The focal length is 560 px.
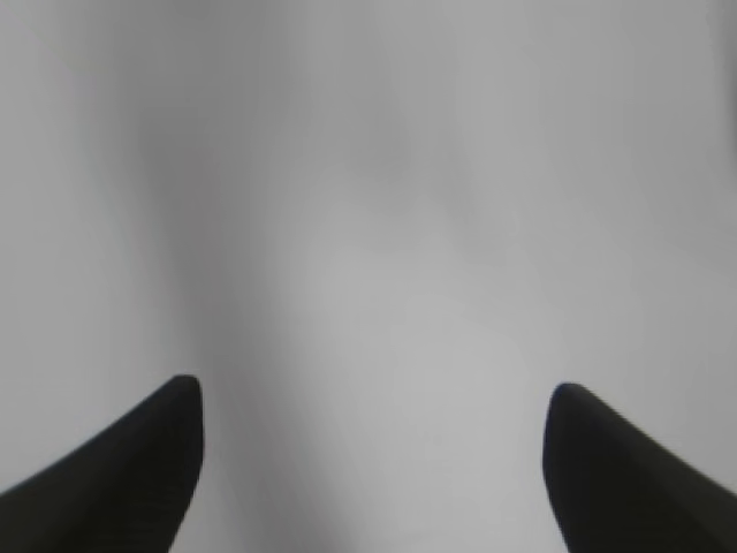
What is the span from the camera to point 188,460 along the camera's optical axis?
11.1 cm

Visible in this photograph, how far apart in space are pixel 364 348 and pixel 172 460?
0.624 feet

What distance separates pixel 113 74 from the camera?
11.10 inches

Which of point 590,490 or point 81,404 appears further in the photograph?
point 81,404

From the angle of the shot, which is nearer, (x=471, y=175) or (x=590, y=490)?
(x=590, y=490)

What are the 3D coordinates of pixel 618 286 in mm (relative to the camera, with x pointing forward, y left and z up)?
(285, -125, -14)

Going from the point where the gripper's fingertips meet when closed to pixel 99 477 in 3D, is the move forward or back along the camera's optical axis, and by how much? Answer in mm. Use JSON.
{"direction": "back", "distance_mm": 40}

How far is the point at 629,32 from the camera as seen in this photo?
10.87 inches

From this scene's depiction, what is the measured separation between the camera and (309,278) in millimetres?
287

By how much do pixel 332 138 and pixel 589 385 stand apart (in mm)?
180

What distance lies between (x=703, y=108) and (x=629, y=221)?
0.06 meters

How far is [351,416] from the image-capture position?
0.29 metres

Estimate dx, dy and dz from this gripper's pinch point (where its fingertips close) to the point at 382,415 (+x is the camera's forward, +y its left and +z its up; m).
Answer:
(0.173, -0.005, -0.046)

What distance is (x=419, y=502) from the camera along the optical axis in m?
0.30

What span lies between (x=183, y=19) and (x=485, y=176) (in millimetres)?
167

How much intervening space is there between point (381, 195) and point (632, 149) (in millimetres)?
125

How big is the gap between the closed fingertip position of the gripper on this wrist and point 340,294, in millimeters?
170

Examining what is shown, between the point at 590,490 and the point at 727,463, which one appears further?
the point at 727,463

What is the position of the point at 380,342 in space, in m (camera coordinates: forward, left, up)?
(0.289, -0.006, -0.043)

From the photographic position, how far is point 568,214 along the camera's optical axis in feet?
0.93

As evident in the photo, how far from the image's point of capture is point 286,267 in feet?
0.94

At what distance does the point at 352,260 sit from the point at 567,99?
0.432 ft

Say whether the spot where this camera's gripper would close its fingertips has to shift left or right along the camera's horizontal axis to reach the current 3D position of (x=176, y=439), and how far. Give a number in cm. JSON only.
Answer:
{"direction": "left", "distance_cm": 3.8}

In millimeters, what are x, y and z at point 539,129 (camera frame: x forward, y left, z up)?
(280, -84, 63)

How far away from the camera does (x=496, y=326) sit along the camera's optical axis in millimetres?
288
